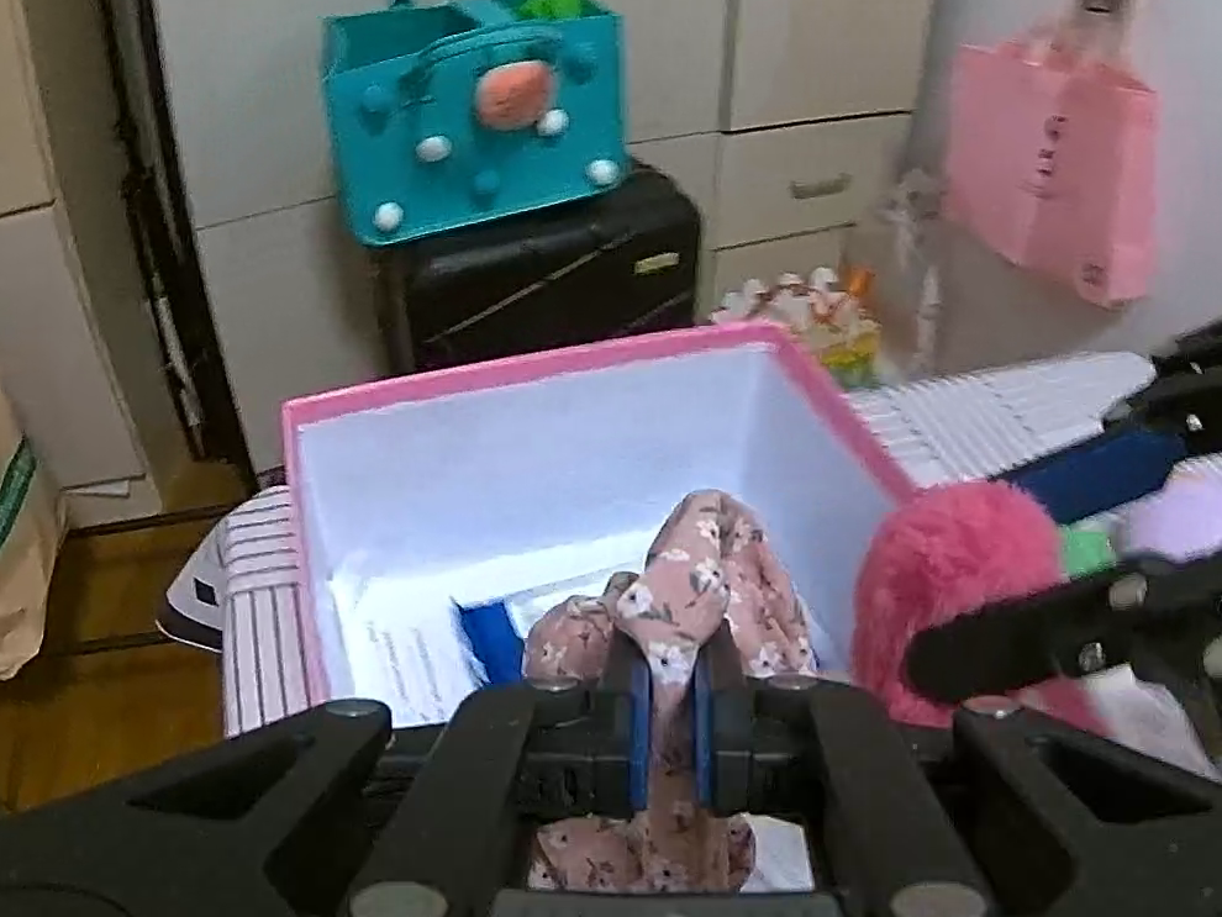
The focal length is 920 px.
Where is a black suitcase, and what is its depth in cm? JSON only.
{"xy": [554, 269], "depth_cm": 95.1}
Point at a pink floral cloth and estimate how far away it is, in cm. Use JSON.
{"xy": [715, 590], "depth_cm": 14.1}
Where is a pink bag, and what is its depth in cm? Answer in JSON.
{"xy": [1054, 158], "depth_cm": 102.7}
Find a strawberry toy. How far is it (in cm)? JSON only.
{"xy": [949, 565], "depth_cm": 17.3}
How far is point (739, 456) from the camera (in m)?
0.425
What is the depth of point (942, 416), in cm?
53.0
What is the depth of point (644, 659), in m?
0.129
